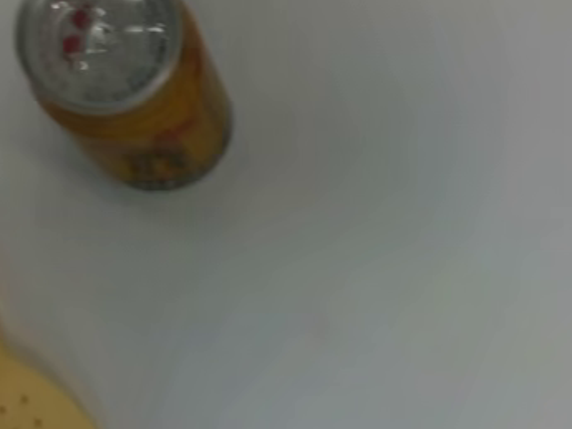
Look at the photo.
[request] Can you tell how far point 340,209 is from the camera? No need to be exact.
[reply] 43 centimeters
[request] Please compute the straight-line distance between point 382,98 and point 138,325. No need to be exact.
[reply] 14 centimeters
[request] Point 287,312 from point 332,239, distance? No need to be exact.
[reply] 4 centimeters
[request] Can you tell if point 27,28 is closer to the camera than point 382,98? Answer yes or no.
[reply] yes
